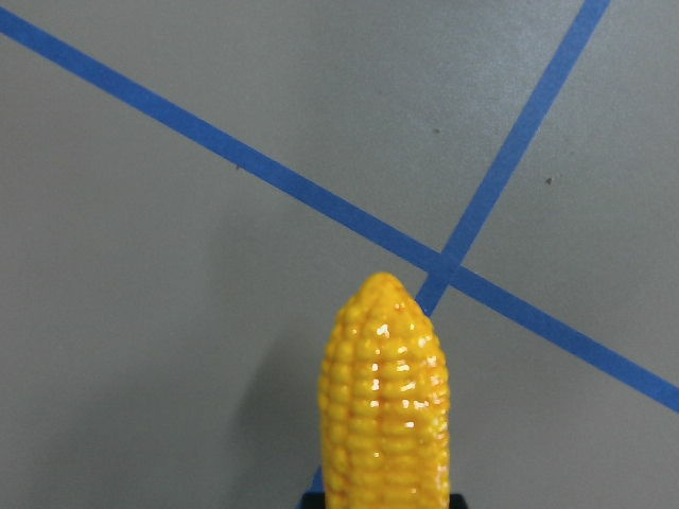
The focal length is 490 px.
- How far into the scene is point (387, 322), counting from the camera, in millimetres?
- It's roughly 128 millimetres from the lens.
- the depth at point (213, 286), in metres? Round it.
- 0.22 metres, roughly.
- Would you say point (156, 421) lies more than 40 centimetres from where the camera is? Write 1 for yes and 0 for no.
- 0
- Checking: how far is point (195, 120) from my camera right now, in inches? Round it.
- 8 inches from the camera.
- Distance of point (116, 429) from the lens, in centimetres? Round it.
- About 22 centimetres.
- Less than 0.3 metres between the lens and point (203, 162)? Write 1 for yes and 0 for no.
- 1
